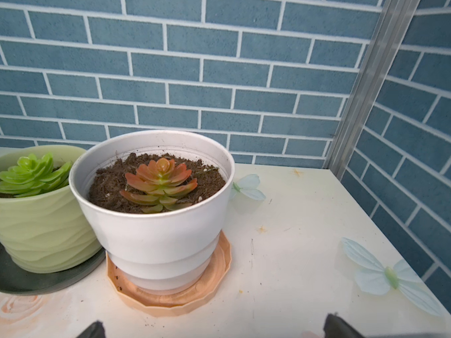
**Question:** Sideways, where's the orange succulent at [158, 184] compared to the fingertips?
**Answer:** 45 mm left

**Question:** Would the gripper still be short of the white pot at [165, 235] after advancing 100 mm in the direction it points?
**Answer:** No

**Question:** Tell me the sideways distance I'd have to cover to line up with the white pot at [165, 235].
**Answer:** 32 mm left

